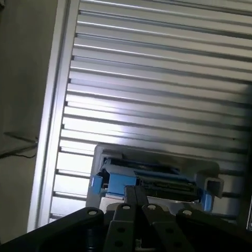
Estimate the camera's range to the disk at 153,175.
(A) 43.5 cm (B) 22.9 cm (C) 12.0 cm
B
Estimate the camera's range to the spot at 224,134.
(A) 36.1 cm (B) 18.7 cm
A
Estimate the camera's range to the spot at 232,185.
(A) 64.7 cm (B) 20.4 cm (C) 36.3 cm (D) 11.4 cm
C
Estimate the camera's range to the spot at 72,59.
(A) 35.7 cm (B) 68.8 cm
A
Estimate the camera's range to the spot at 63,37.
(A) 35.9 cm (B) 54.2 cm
A
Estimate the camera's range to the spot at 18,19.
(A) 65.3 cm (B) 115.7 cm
B
